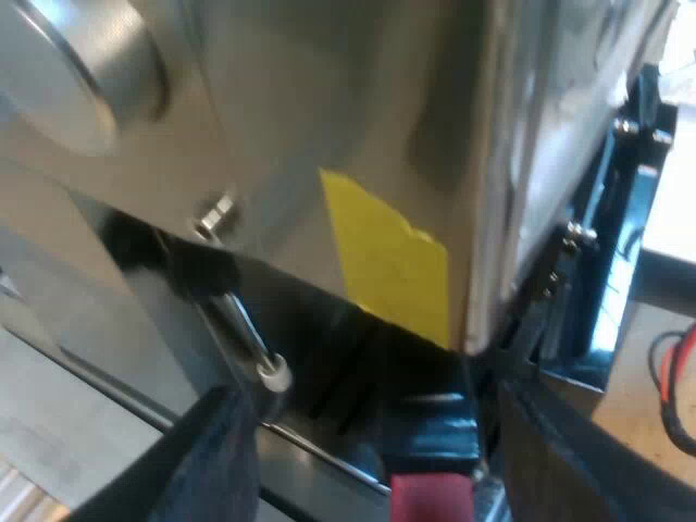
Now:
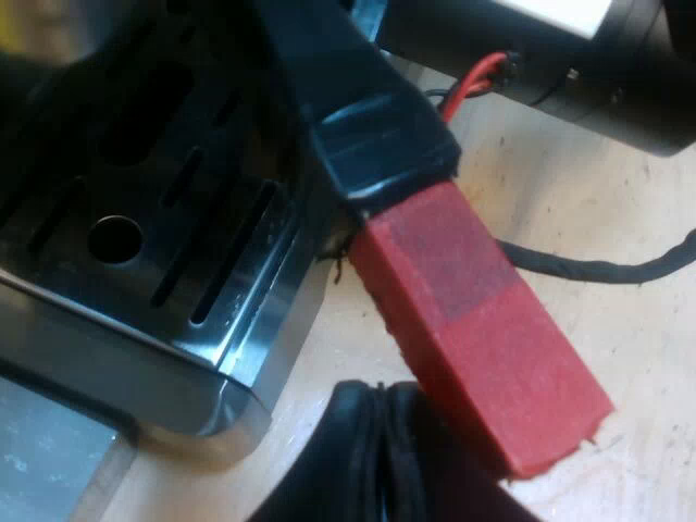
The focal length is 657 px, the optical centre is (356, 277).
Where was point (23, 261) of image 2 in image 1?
[343, 443]
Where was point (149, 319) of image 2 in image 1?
hidden
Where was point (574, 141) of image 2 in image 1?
out of view
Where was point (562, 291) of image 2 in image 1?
out of view
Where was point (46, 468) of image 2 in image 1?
out of view
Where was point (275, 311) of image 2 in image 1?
hidden
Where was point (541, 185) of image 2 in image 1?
out of view
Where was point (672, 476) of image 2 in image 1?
out of view
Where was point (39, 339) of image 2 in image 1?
[352, 506]
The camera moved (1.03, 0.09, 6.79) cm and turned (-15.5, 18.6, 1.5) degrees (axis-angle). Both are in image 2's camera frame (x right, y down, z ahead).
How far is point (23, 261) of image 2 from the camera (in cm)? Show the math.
Same point in image 1: (343, 443)
Lens distortion: small
Corrected for the turn = (343, 443) rotated by (15.5, -18.6, -1.5) degrees = (125, 268)
Parallax in x = 125 − 23 = 102 px
Pixels from centre = 125 − 356 = -231 px
Depth = (focal length × move right − pixels from centre × move ahead) / parallax = (657 × 1.03 − (-231) × 6.79) / 102 = (676.71 − (-1568.49)) / 102 = 2245.2 / 102 = 22.0 cm
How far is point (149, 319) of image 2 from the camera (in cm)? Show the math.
Same point in image 1: hidden, so can't triangulate
Depth ≈ 22.8 cm
